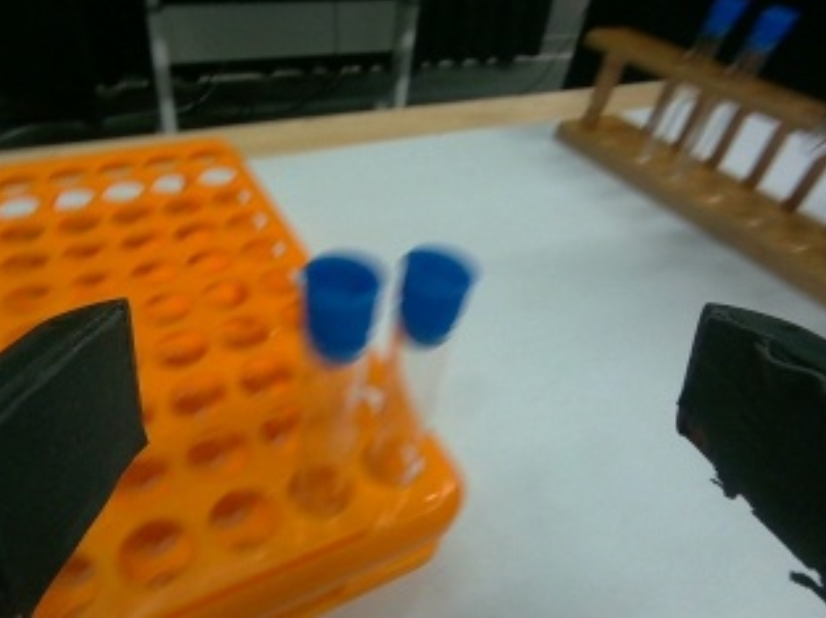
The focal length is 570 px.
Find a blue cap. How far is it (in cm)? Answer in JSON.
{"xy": [437, 280], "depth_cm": 12.3}
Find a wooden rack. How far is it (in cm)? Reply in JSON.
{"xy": [824, 259], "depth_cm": 33.6}
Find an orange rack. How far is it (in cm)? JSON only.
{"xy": [148, 227], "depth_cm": 24.8}
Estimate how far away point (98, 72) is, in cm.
194.8
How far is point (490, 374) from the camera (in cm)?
26.4
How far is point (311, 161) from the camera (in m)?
0.41
